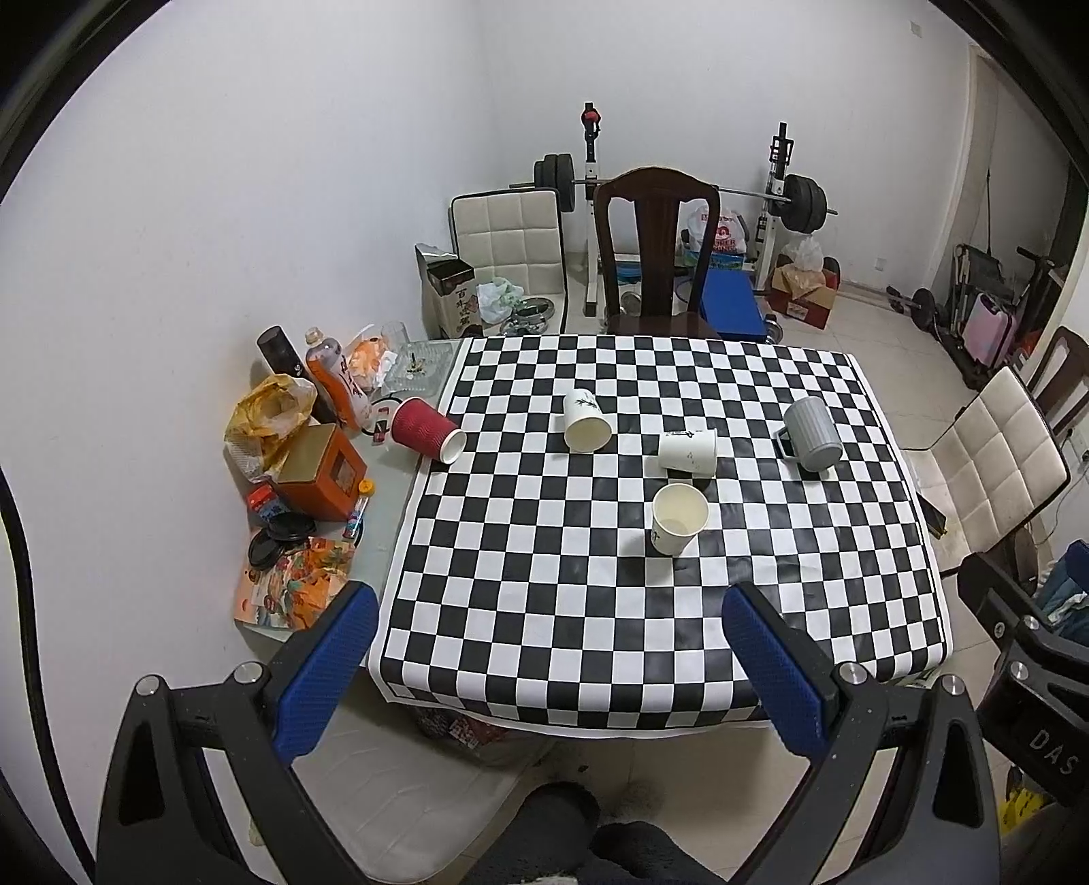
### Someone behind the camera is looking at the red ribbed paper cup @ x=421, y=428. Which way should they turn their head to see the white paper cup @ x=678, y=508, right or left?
Right

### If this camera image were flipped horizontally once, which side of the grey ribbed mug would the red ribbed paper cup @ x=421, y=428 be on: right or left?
Right

